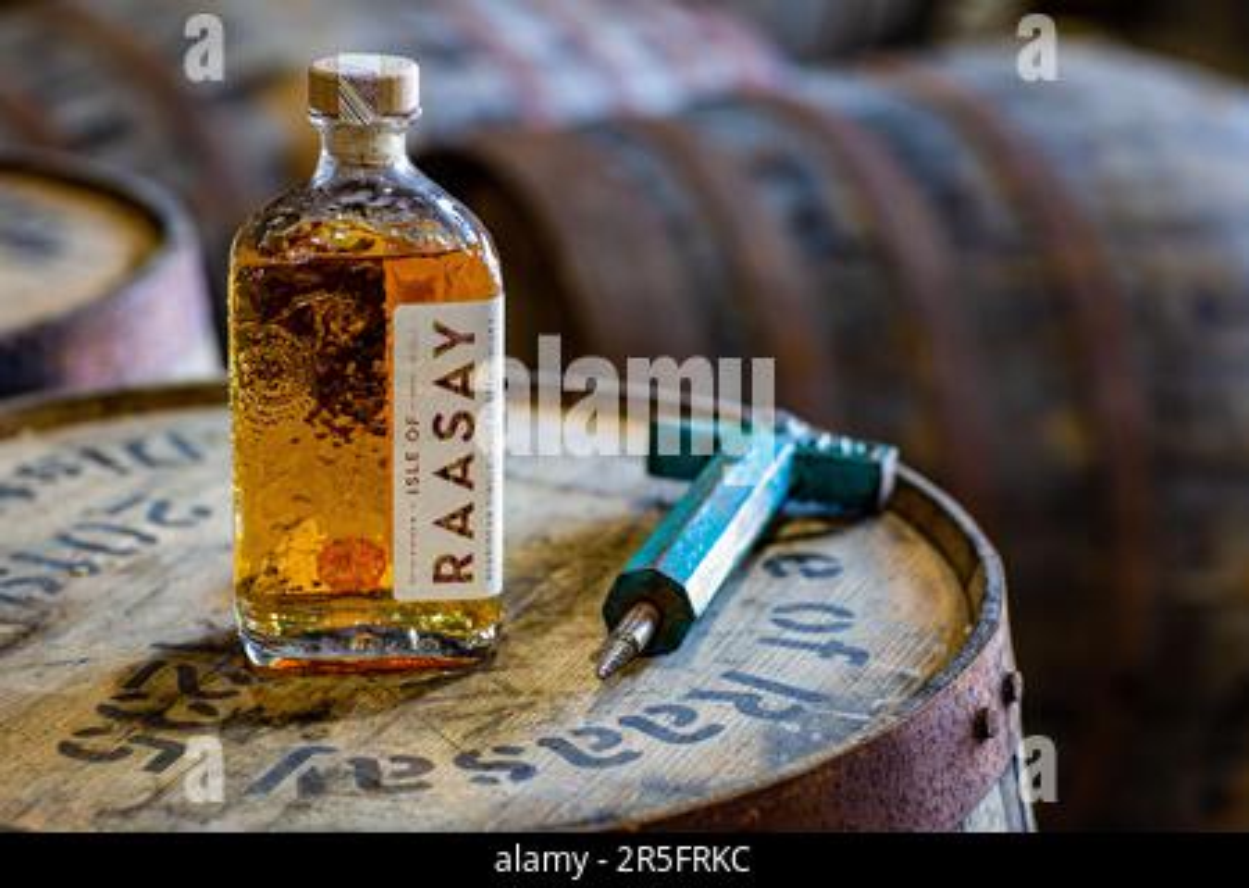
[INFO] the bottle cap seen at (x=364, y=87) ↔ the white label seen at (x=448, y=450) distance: 14 centimetres
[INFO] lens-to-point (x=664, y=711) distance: 124 centimetres
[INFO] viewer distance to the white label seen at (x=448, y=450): 126 centimetres
